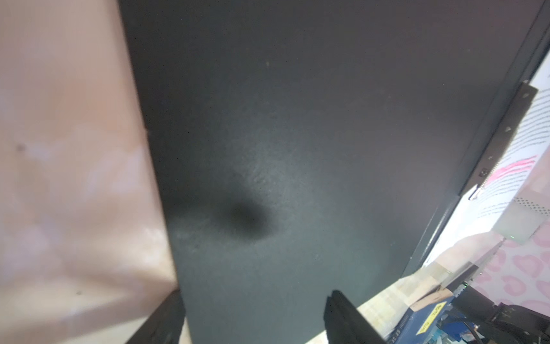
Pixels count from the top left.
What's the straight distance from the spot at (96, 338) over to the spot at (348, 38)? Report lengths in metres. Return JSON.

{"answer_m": 0.139}

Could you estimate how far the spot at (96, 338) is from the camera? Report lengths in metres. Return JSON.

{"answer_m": 0.075}

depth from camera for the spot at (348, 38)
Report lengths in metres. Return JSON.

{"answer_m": 0.080}

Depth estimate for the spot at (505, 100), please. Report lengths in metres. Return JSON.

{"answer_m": 0.186}

